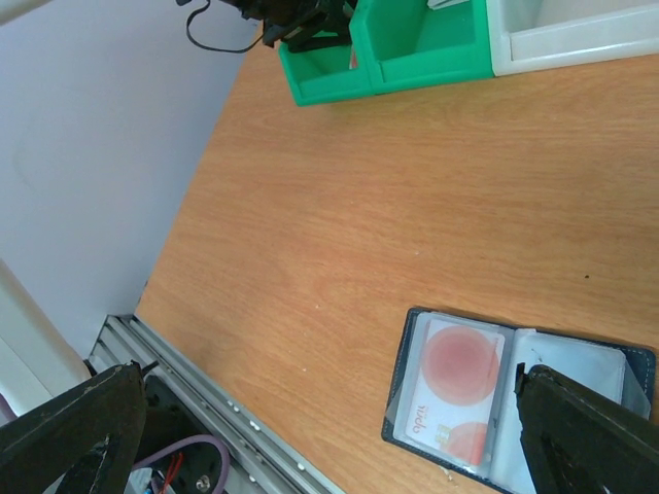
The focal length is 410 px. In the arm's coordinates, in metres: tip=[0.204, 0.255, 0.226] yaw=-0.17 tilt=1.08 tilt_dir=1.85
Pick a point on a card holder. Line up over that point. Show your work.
Card holder: pixel (451, 406)
Spot straight below the gripper: (552, 424)
Offset right in the picture ≈ -0.057 m
Offset up in the picture ≈ 0.014 m
Picture right, in the arm's axes = (cos(yaw), sin(yaw)) = (cos(-0.17), sin(-0.17)) = (0.986, -0.169)
Picture up, in the arm's axes = (-sin(yaw), cos(yaw)) = (0.169, 0.986)
Move = offset right · picture right + offset up · picture up = -0.057 · (0.986, -0.169) + 0.014 · (0.169, 0.986) = (-0.054, 0.023) m
Goal = tip + move = (0.204, 0.255) + (-0.054, 0.023) = (0.150, 0.278) m
Distance to move = √((-0.054)² + 0.023²) = 0.059 m
Lined up before moving (within 0.02 m)? 0.059 ≥ 0.02, so no
